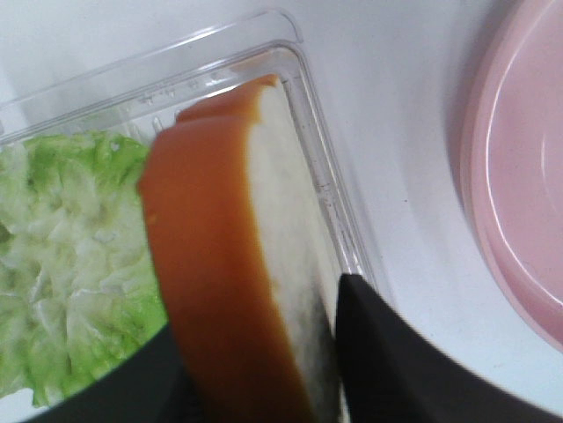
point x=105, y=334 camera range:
0.200 meters
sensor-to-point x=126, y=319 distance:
0.210 meters
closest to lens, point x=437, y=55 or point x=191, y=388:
Point x=191, y=388
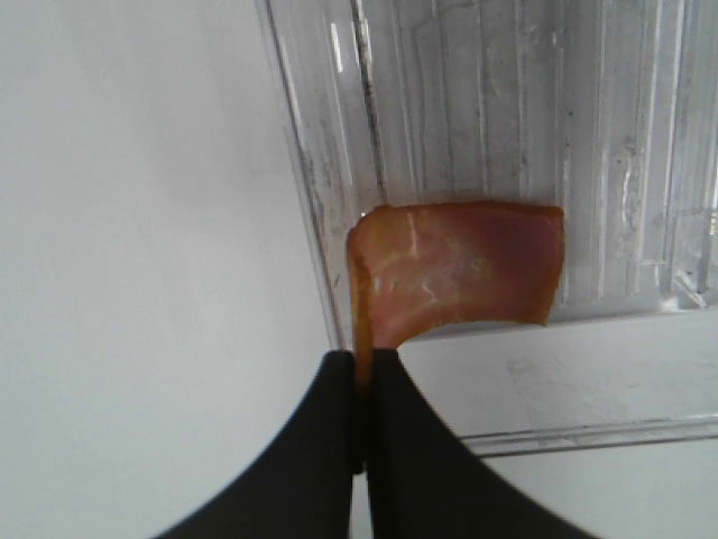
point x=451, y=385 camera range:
0.207 meters
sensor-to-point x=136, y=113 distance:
0.168 meters
